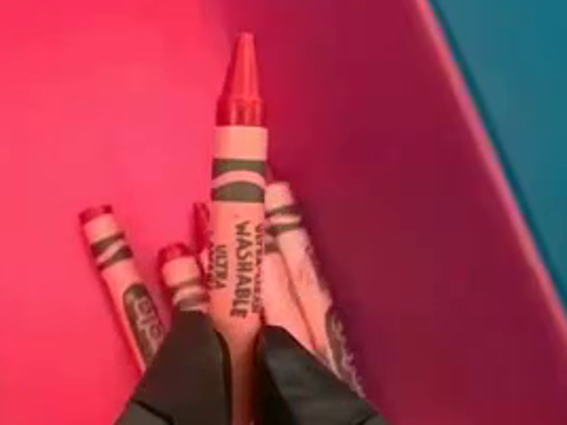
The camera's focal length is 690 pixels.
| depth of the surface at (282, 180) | 18.9 centimetres |
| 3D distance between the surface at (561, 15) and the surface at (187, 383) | 20.1 centimetres |
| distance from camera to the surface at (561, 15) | 23.6 centimetres |
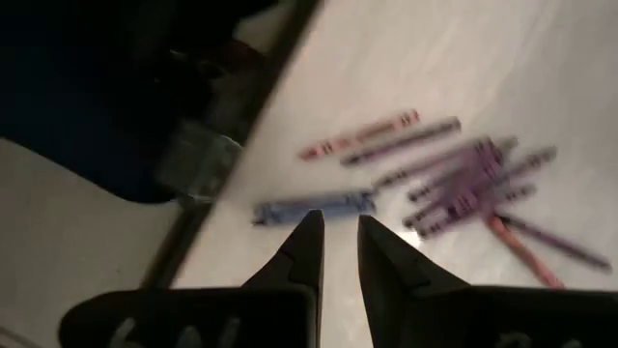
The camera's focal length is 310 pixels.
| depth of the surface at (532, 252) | 25.0 centimetres |
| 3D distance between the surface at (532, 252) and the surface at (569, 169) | 7.1 centimetres |
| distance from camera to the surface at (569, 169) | 24.3 centimetres |
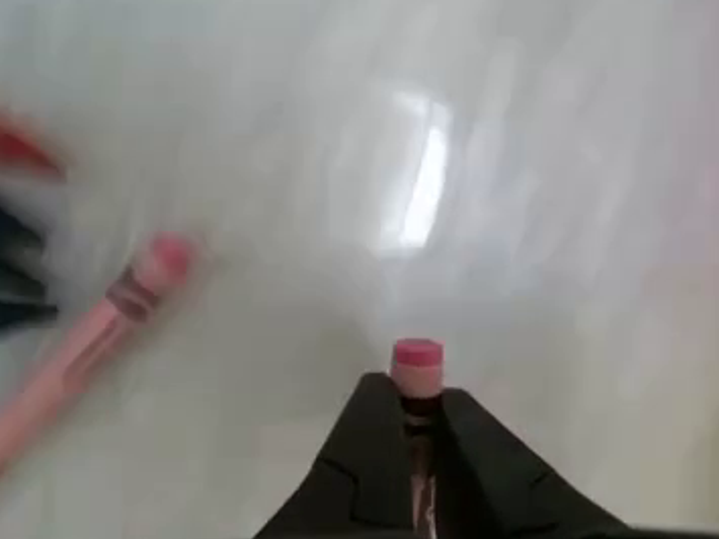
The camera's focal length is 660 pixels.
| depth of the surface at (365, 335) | 13.8 centimetres |
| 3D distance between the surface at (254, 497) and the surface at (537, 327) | 7.2 centimetres |
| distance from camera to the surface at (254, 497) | 13.7 centimetres |
